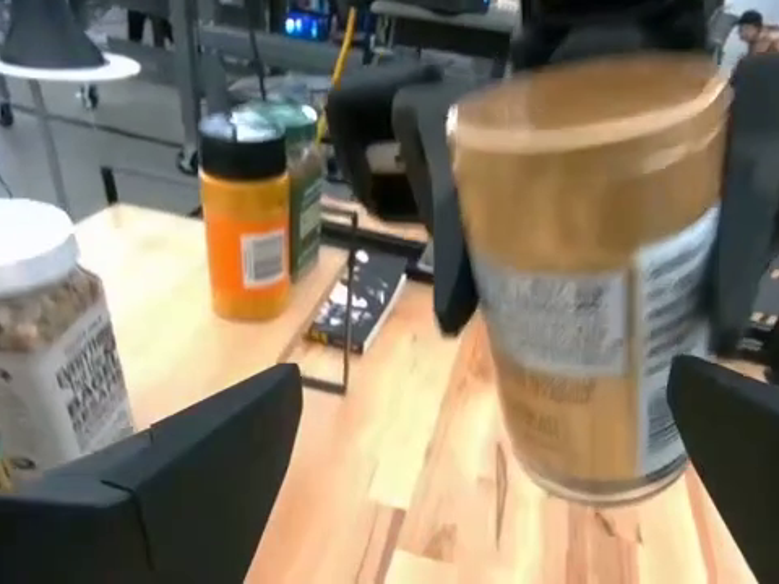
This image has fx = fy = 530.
**Question:** If you read the photo like a line of Hebrew text, does the tan-lidded jar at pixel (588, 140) come before or after the middle?
**Answer:** before

**Question:** Is the pixel column number of the tan-lidded jar lower than that of the image's centre column?
**Answer:** no

